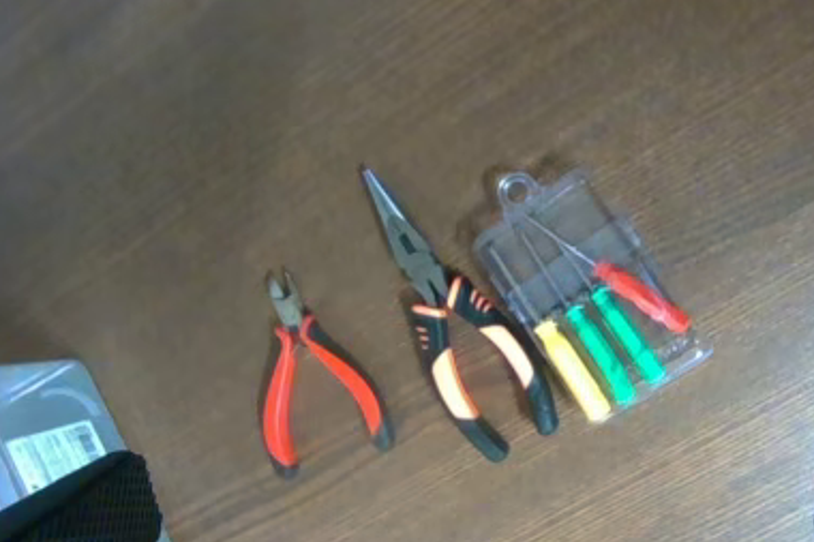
range to the container at column 16, row 416 from gripper tips:
34 cm.
